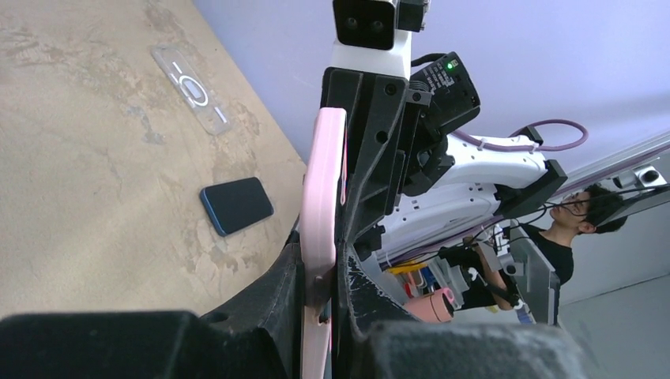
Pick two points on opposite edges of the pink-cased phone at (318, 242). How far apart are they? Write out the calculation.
Physical size ≈ 1.2 cm
Edges: (300, 241), (334, 244)
Apparent size = √((334 - 300)² + (244 - 241)²) = 34 px
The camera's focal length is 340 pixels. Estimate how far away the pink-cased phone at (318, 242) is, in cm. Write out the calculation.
Distance from the camera = focal length × physical size / apparent size = 340 × 1.2 / 34 = 12.0 cm
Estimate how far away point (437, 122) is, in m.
0.32
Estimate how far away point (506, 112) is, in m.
0.72
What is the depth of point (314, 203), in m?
0.11
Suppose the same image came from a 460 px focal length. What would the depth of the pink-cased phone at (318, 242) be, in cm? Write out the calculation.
Distance from the camera = focal length × physical size / apparent size = 460 × 1.2 / 34 = 16.2 cm
